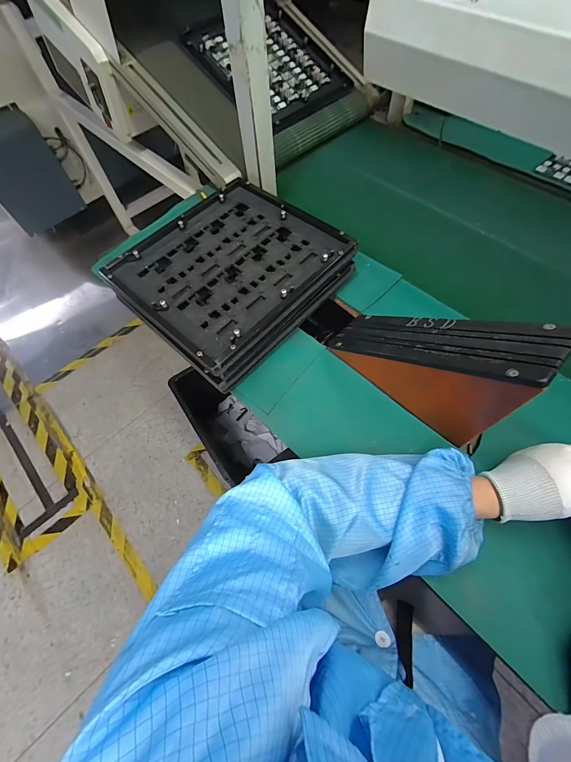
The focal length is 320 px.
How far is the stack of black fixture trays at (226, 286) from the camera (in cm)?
50.5
